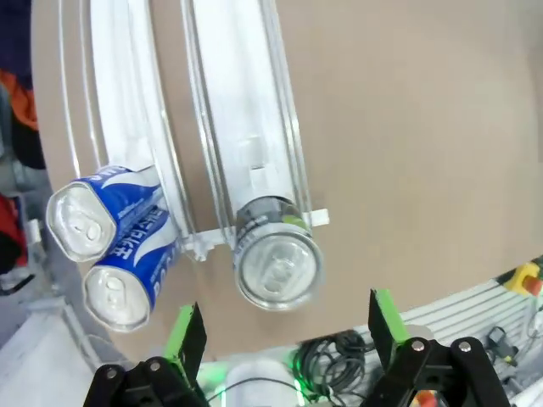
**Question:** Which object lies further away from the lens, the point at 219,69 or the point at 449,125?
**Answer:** The point at 449,125.

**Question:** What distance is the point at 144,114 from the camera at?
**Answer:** 27.4 cm.

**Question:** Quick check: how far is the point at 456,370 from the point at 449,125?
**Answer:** 32.0 cm.

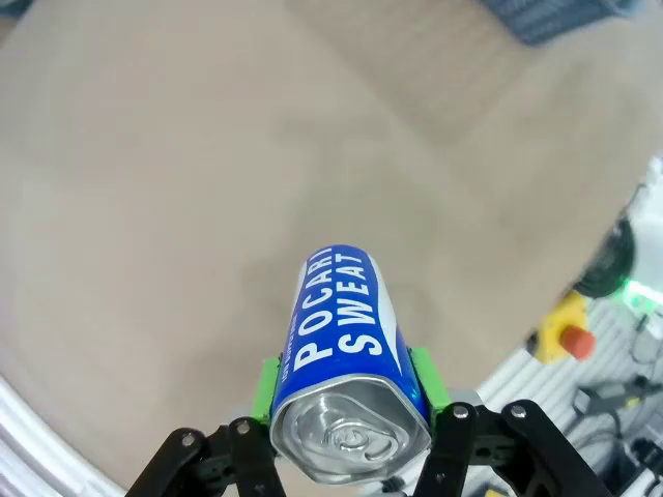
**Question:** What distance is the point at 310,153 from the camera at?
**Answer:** 28.1 cm.

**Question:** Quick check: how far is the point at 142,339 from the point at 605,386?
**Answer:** 68.1 cm.

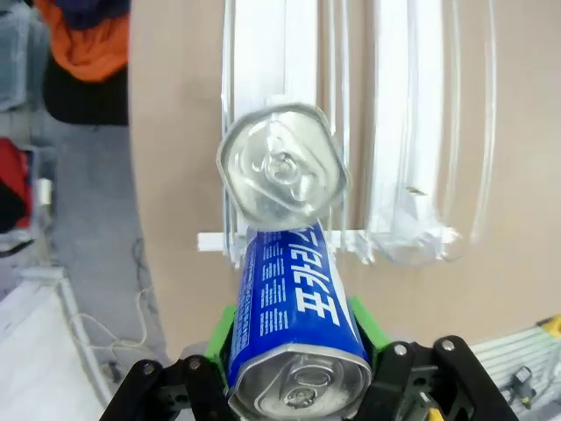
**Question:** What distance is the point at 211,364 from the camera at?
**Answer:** 10.2 cm.

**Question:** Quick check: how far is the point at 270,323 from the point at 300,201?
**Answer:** 5.5 cm.

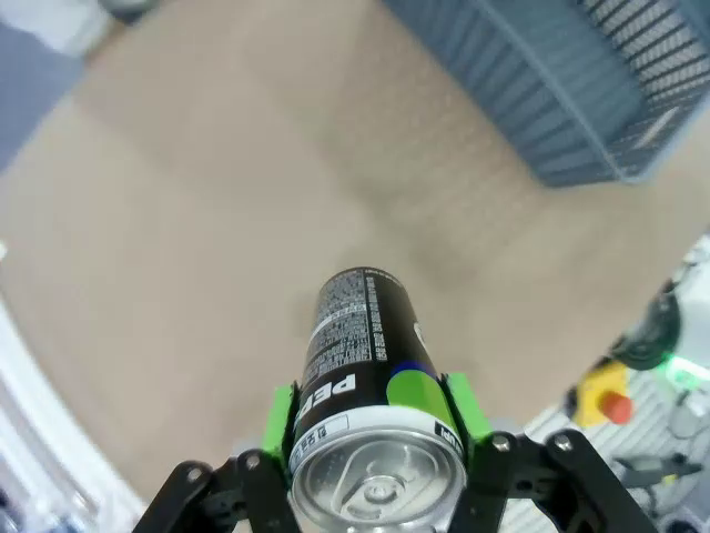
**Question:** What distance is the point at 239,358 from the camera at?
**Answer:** 35.4 cm.

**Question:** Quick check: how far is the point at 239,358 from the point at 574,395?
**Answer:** 46.1 cm.

